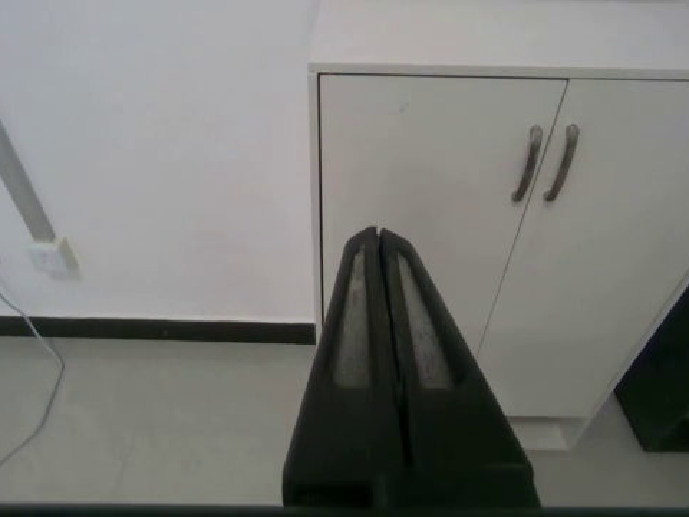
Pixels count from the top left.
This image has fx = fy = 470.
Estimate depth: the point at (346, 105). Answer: 0.511 meters
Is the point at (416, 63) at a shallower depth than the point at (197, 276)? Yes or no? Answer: Yes
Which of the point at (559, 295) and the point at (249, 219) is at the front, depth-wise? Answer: The point at (559, 295)
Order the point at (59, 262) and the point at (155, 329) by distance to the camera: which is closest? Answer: The point at (59, 262)
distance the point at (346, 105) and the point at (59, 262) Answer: 0.849 meters
